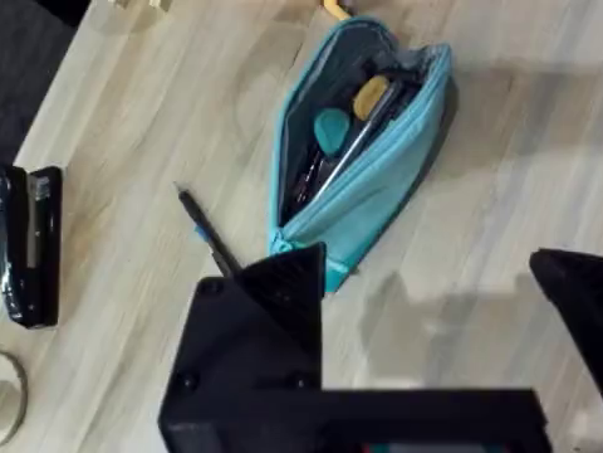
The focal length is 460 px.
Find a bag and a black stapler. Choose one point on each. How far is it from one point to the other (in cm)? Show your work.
Bag: pixel (342, 220), depth ≈ 35.3 cm
Black stapler: pixel (25, 214), depth ≈ 49.7 cm
Offset across the image ≈ 33.9 cm
Depth offset = 49.7 - 35.3 = 14.4 cm
Total distance = sqrt(offset across the image^2 + depth offset^2) = sqrt(33.9^2 + 14.4^2) = 36.8 cm
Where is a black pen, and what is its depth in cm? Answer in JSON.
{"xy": [224, 258], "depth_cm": 44.4}
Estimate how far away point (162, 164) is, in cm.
50.0
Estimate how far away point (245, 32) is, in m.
0.502
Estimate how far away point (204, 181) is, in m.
0.478
